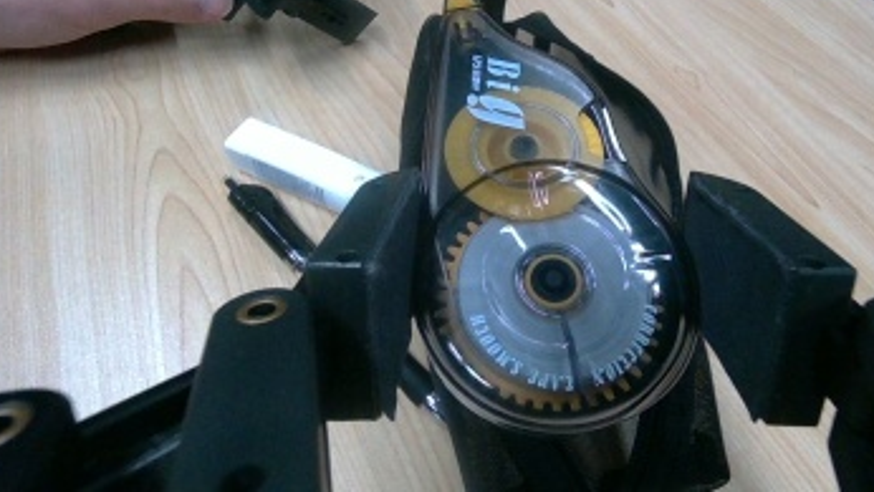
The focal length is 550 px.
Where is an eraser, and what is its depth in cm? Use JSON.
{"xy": [279, 157], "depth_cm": 23.7}
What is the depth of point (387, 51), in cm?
31.4
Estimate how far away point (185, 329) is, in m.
0.211
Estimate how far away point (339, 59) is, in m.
0.307
